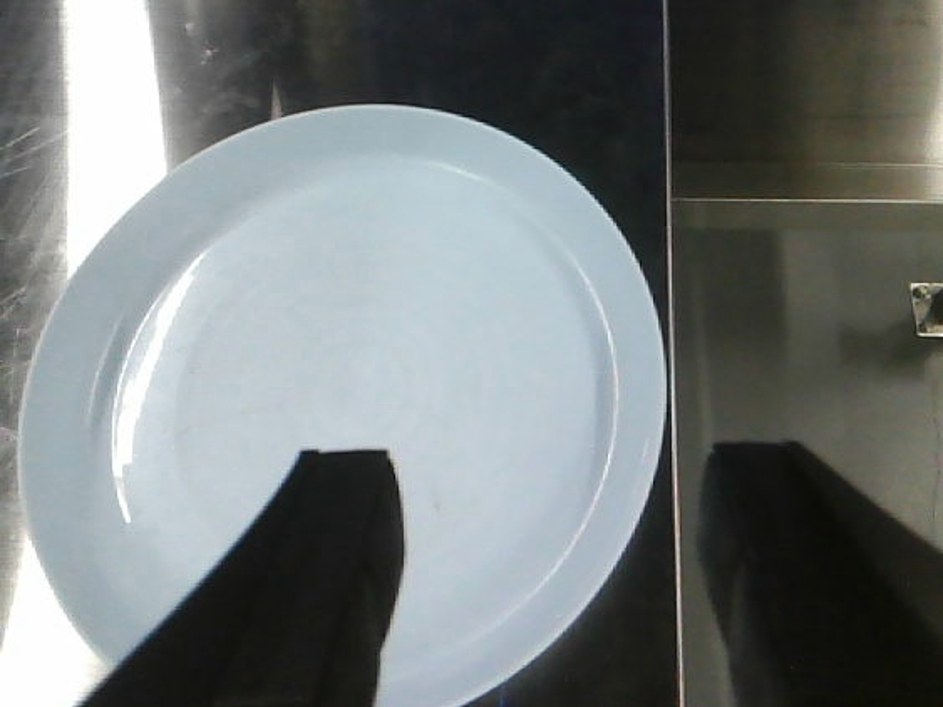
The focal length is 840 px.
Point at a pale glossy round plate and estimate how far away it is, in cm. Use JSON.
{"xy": [359, 277], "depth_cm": 27.4}
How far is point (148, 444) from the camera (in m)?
0.254
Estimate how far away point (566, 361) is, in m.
0.258
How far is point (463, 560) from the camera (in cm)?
23.7
